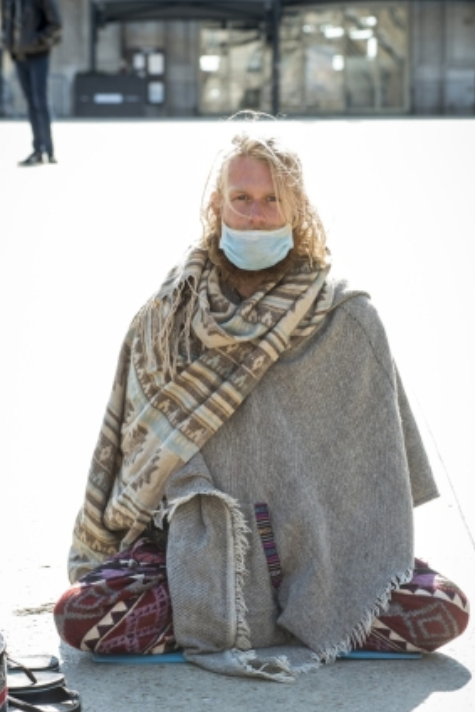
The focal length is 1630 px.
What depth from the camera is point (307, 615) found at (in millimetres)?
3708

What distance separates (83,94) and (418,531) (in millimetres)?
23077

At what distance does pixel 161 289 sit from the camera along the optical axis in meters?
3.91

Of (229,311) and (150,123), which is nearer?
(229,311)

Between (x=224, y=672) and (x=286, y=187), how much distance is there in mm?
1112

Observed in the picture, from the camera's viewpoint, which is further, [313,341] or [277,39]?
[277,39]

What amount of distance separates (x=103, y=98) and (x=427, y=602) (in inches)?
977

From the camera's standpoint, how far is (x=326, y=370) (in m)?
3.79

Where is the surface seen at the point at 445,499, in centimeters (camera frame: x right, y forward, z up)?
(67, 528, -46)

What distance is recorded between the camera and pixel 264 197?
377cm

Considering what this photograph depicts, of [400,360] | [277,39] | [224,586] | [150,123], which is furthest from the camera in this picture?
[277,39]

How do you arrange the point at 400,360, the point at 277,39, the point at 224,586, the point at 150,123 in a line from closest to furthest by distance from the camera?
the point at 224,586 < the point at 400,360 < the point at 150,123 < the point at 277,39

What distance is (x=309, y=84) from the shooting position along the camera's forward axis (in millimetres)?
33481

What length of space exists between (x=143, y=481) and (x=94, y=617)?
1.13ft

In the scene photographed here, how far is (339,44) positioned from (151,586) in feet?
101

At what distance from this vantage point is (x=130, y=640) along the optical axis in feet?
12.2

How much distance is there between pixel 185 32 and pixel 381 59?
4109 millimetres

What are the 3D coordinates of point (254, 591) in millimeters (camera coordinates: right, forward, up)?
(39, 3753, -544)

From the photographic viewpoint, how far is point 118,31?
32571 mm

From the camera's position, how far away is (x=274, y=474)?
149 inches

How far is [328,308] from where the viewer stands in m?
3.77

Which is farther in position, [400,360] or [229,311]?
[400,360]

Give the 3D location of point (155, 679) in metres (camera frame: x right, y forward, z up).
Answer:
(-0.18, 3.64, -0.72)
